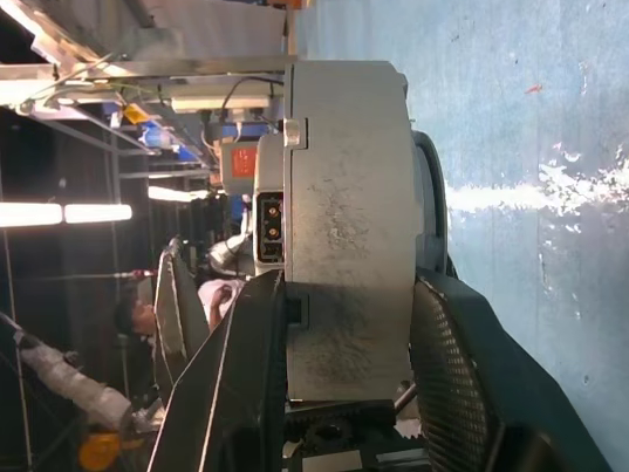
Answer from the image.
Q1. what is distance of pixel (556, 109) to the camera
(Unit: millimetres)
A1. It's about 189 millimetres away.

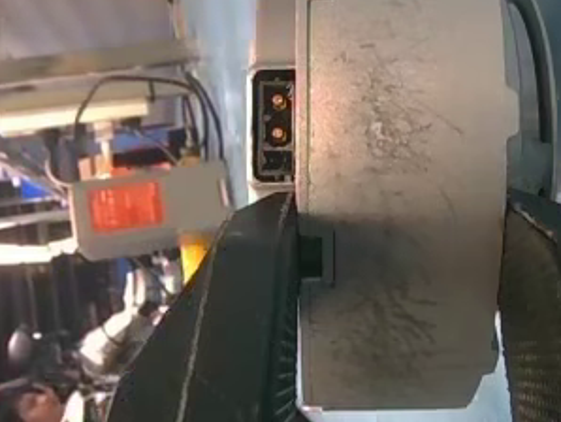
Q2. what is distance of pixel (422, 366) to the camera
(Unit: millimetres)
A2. It's about 97 millimetres away.

